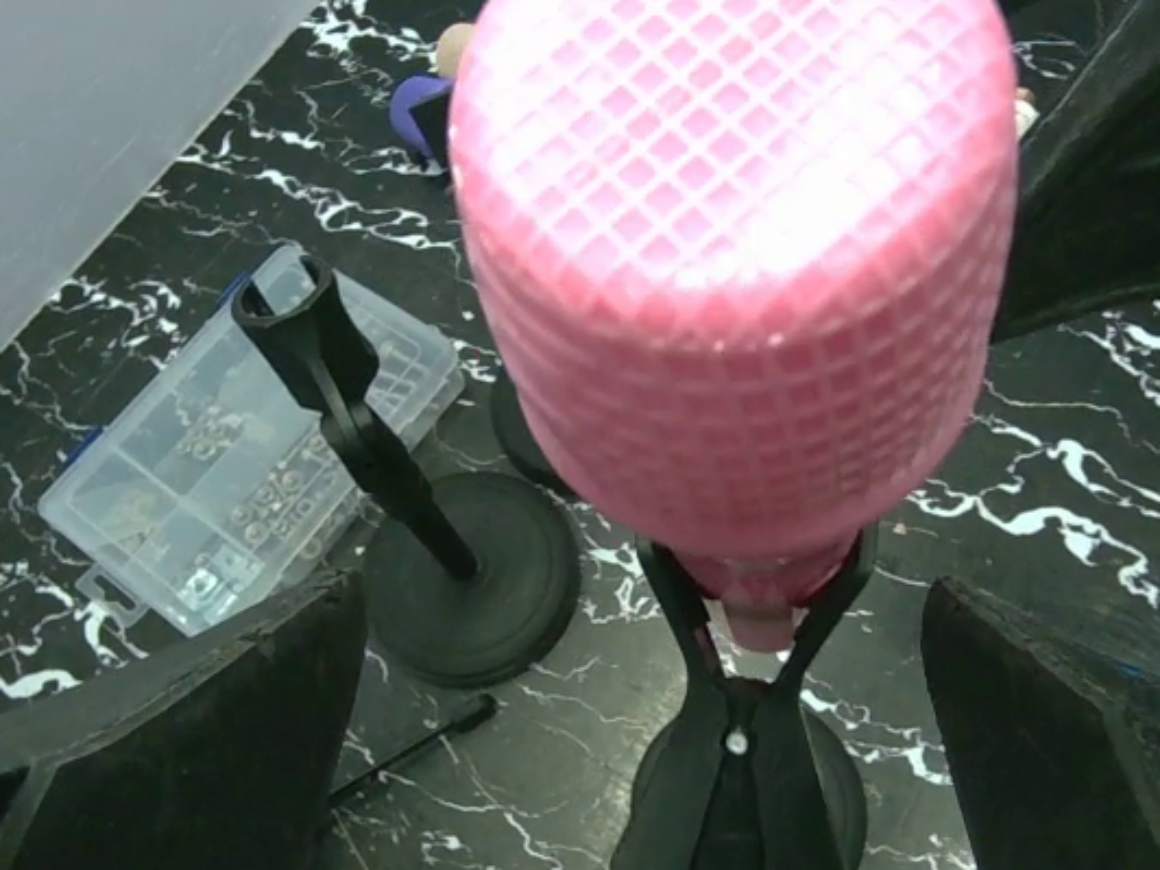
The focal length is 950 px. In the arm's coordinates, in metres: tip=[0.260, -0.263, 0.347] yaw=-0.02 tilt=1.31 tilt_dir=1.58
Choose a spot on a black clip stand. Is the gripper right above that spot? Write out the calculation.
Black clip stand: at (738, 851)
Spot straight below the gripper: (639, 589)
Offset right in the picture ≈ 0.015 m
Offset up in the picture ≈ -0.038 m
Picture right, in the arm's axes = (cos(yaw), sin(yaw)) = (cos(-0.02), sin(-0.02)) = (1.000, -0.020)
Picture up, in the arm's axes = (-sin(yaw), cos(yaw)) = (0.020, 1.000)
Move = offset right × picture right + offset up × picture up = 0.015 × (1.000, -0.020) + (-0.038) × (0.020, 1.000) = (0.014, -0.038) m
Goal = tip + move = (0.260, -0.263) + (0.014, -0.038) = (0.274, -0.301) m
Distance to move = √(0.014² + (-0.038)²) = 0.040 m
Lined up (within 0.02 m)? 0.040 ≥ 0.02, so no
